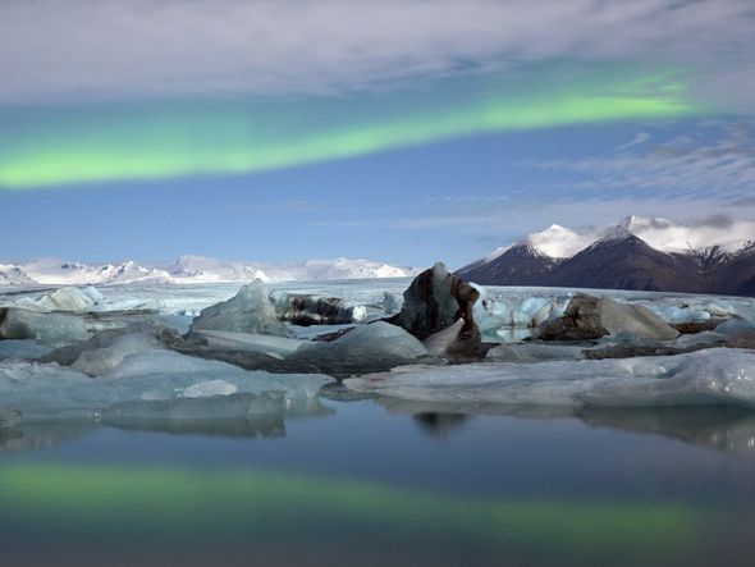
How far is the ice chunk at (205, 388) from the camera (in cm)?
470.3
